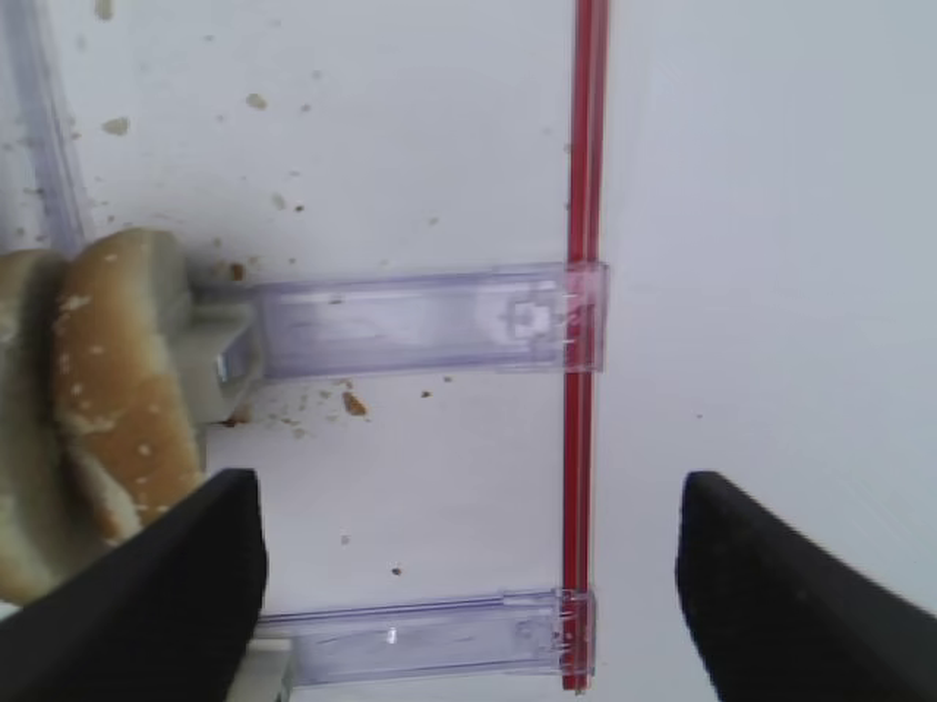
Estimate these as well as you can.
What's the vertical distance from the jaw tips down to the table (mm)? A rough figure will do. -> The drop is 128 millimeters.
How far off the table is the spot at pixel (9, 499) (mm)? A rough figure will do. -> It's 98 millimeters up.
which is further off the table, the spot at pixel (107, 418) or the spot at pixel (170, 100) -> It's the spot at pixel (107, 418).
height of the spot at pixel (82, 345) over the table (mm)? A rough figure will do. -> It's 74 millimeters up.
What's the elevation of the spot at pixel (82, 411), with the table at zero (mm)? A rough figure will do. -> Its height is 79 millimeters.
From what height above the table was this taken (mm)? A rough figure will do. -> It's 227 millimeters up.
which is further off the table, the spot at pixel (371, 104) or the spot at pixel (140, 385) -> The spot at pixel (140, 385) is higher.
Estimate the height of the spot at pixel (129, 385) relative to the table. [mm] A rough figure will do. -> Its height is 79 millimeters.
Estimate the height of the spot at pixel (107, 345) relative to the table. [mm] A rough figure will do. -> Its height is 77 millimeters.
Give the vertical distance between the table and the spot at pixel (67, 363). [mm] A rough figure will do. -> Its height is 74 millimeters.
